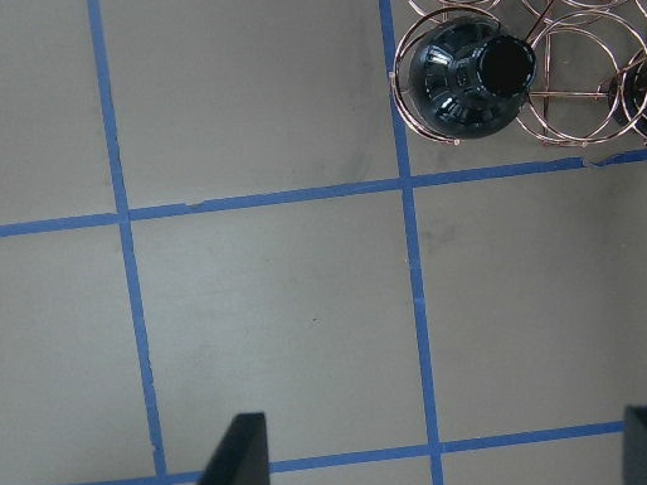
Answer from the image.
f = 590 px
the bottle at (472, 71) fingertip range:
17.5 centimeters
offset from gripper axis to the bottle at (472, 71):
right 2.4 centimeters, up 10.9 centimeters
